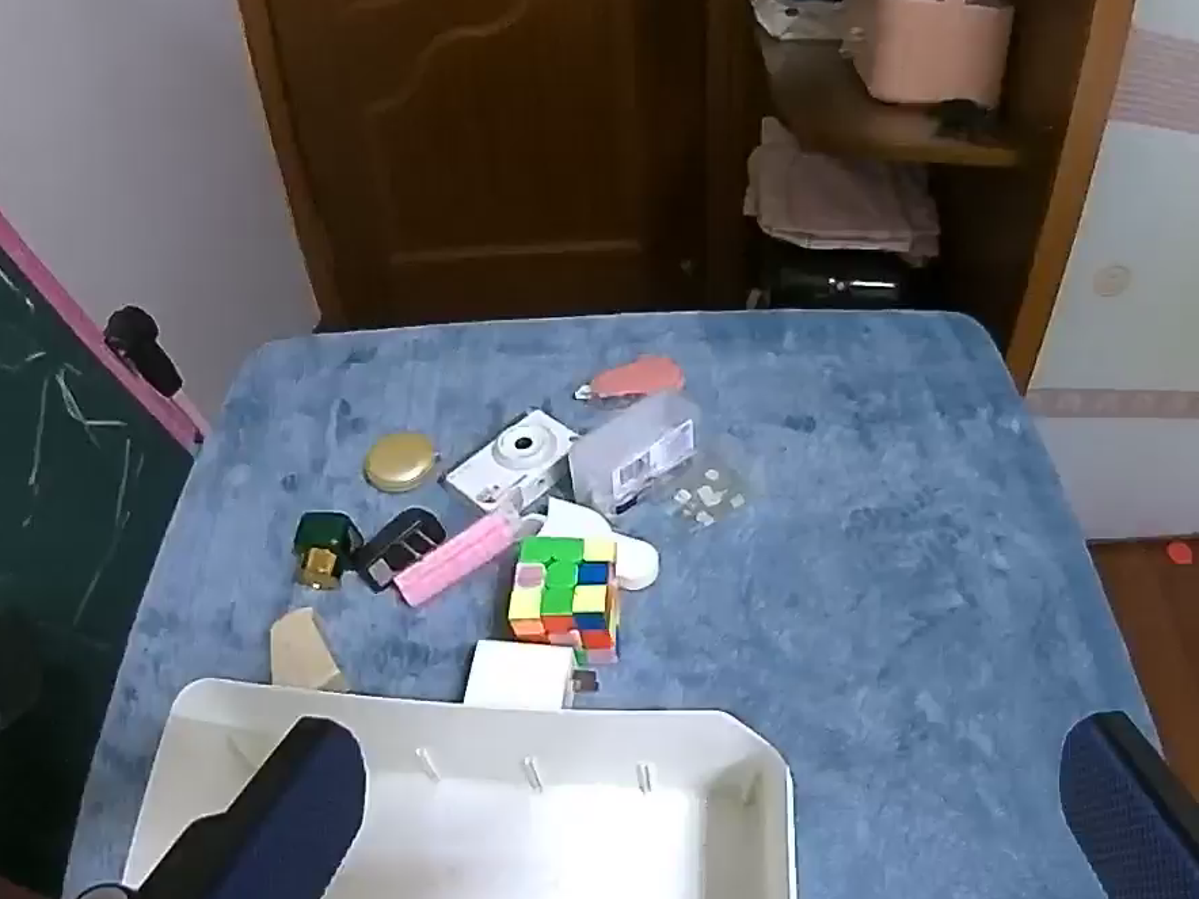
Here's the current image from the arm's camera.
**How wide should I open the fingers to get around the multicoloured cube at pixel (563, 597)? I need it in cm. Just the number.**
5.9

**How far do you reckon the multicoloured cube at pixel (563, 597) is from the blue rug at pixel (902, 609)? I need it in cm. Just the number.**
20.4

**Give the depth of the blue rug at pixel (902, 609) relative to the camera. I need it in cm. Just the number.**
49.8

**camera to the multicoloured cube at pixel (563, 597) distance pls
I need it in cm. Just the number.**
44.0

